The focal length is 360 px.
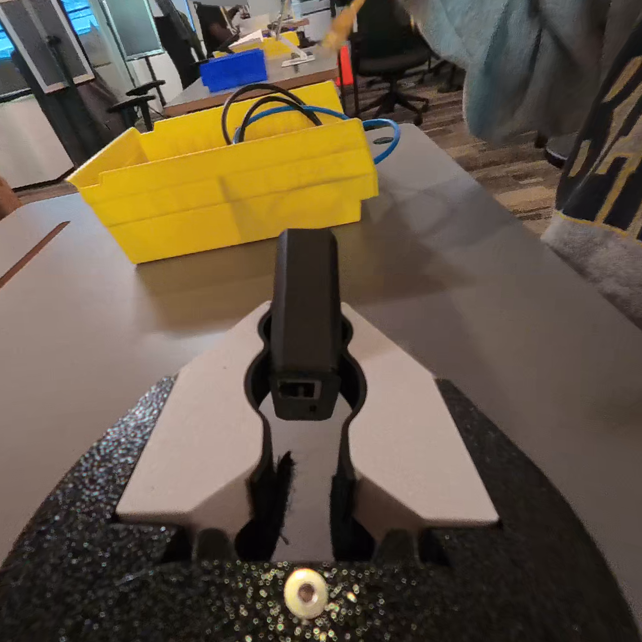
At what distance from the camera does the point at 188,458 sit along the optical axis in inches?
2.73

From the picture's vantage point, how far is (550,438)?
0.19m

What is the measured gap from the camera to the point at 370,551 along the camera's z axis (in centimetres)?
15.6

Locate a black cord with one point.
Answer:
[224,117]

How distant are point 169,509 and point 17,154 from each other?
16.185 feet

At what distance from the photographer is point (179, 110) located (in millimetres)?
1574

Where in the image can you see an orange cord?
(356, 0)

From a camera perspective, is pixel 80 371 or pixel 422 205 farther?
pixel 422 205

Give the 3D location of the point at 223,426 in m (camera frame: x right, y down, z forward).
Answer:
(-0.021, 0.024, 0.077)

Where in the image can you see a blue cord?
(396, 136)

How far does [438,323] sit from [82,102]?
2.04m

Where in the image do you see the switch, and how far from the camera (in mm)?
[305, 308], 107 mm

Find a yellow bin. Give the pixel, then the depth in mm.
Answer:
(226, 187), 360 mm

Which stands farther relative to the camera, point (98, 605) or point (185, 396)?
point (185, 396)

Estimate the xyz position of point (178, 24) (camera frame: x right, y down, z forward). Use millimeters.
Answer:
(-1233, -2520, 3214)

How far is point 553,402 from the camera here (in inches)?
7.98

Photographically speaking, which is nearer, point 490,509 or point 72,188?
point 490,509

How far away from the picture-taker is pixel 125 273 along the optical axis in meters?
0.40

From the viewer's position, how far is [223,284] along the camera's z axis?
13.83 inches

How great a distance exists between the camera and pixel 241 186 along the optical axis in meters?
0.36

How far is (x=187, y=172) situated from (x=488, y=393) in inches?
12.49

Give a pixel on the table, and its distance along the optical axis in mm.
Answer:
[11, 378], 287 mm

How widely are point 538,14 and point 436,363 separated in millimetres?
321
